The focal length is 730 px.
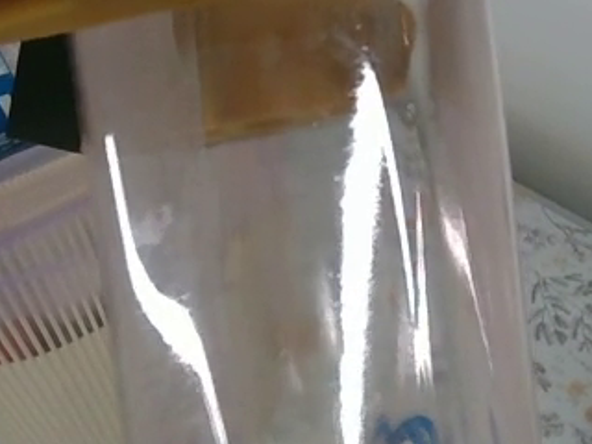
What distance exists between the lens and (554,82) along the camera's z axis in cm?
68.8

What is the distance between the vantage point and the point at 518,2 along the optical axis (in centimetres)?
68.2

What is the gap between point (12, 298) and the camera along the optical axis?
0.327 m

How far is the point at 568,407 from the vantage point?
527 mm

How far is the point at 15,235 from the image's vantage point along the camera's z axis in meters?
0.303

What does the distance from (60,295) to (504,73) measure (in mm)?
538

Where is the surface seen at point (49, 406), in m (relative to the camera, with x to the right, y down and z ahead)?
(-0.130, 0.097, 0.385)

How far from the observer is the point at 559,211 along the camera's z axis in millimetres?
691

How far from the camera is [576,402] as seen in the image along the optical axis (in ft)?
1.735

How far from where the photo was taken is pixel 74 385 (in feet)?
1.253

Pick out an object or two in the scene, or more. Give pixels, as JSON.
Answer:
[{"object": "clear plastic bottle", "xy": [324, 308]}]

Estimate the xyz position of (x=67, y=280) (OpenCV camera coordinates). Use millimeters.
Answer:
(-102, 27, 333)
